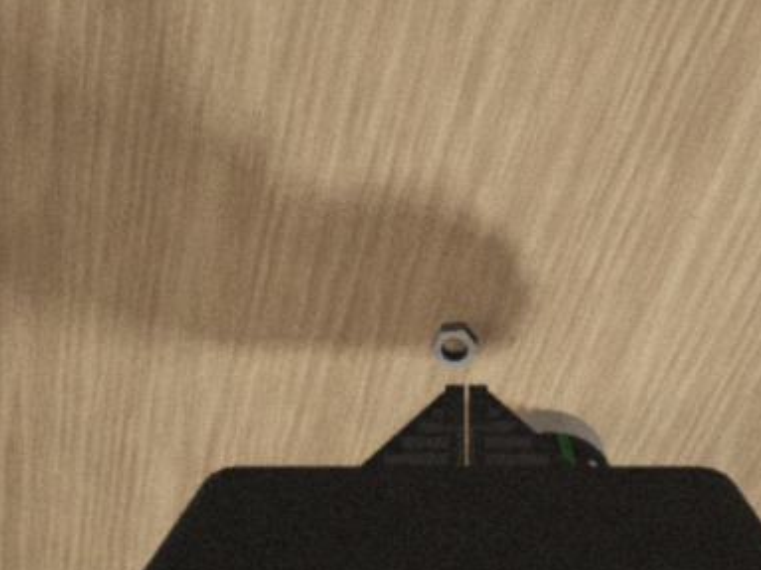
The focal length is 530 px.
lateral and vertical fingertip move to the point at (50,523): left: 20 centimeters, down: 10 centimeters
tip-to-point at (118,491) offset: left: 16 centimeters, down: 8 centimeters, forward: 6 centimeters
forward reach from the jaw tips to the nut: 5 centimeters
